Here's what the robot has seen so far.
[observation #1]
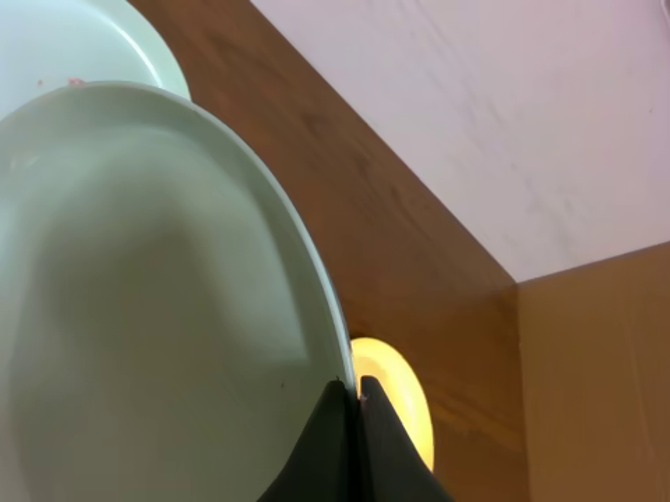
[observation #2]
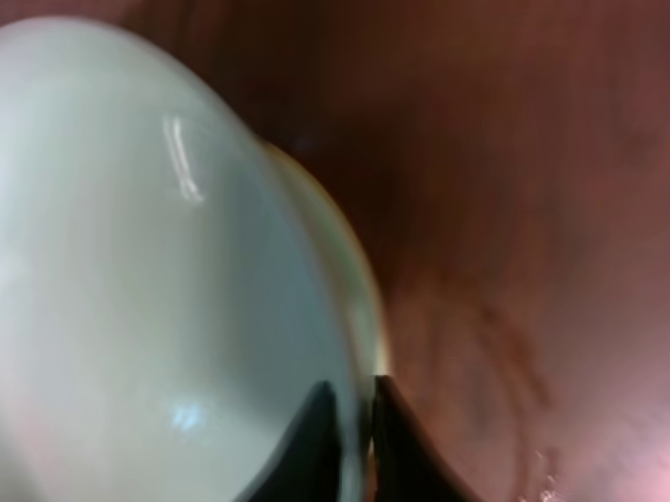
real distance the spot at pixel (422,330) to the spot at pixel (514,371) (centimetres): 3.6
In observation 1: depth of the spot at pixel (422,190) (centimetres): 72.1
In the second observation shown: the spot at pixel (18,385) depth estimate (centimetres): 14.6
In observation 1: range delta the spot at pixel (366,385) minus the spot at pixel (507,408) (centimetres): -60.5
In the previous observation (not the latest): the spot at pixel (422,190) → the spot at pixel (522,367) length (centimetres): 35.1
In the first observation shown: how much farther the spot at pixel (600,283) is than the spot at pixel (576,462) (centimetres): 12.4
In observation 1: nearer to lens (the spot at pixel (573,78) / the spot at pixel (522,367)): spot at pixel (573,78)
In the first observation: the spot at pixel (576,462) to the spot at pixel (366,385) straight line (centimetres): 70.2
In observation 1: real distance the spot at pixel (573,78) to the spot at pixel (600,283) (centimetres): 37.1
